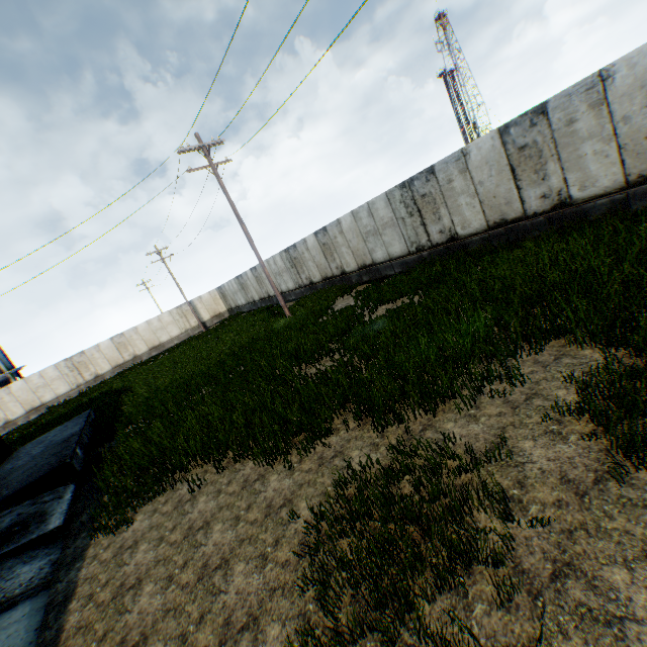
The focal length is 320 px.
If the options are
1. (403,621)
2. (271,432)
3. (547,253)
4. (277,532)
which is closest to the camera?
(403,621)

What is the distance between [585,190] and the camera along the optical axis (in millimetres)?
9000

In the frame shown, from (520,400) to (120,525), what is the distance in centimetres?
697

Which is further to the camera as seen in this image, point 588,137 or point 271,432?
point 588,137

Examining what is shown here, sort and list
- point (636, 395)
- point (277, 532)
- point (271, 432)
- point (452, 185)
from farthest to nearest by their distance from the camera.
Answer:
point (452, 185) → point (271, 432) → point (277, 532) → point (636, 395)

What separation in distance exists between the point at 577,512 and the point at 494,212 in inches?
415

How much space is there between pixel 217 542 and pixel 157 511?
2147mm

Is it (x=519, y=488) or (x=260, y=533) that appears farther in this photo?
(x=260, y=533)

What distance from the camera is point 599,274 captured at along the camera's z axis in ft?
19.9

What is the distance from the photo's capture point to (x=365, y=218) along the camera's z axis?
15.6 m

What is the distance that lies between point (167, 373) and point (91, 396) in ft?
39.8

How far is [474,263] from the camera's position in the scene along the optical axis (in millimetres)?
10953

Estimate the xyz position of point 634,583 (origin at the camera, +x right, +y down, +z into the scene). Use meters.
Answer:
(2.12, 1.77, 2.21)

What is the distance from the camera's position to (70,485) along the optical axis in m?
8.43

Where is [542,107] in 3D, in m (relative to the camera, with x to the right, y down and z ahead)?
(5.98, -5.90, 8.84)

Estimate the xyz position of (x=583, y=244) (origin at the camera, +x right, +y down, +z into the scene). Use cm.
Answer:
(608, -185, 756)

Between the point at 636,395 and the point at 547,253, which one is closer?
the point at 636,395

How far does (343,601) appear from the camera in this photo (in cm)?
295

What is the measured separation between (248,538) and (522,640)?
3.13 metres

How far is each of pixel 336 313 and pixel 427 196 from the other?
19.2 feet

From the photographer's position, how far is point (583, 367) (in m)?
4.34

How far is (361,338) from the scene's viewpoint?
9.14 meters

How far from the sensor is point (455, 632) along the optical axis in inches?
94.1
